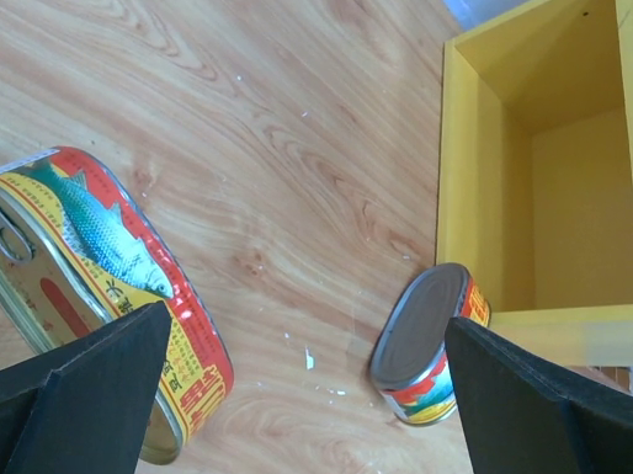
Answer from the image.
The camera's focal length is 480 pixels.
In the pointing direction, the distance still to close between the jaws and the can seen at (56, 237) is four centimetres.
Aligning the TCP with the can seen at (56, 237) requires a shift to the left.
